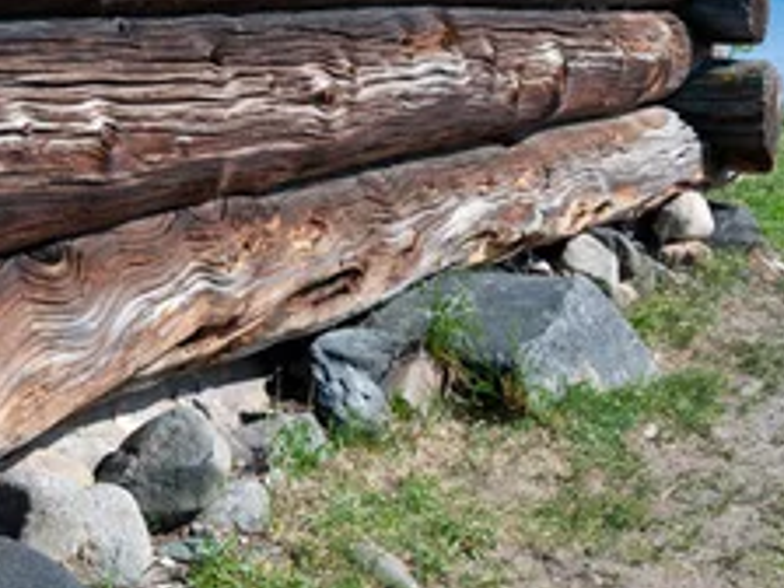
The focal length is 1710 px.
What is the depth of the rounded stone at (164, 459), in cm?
371.3
